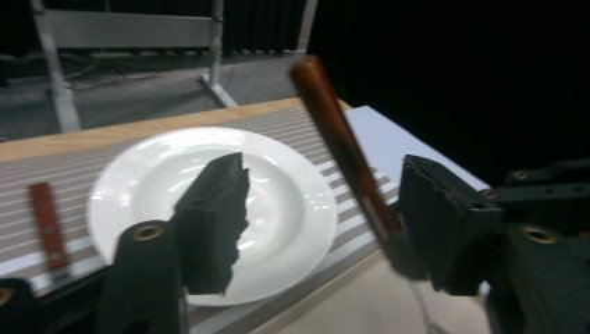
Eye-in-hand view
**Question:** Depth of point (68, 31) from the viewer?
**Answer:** 131.0 centimeters

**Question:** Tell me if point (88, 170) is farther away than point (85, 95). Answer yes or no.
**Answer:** No

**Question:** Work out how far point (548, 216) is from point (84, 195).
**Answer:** 34.5 centimeters

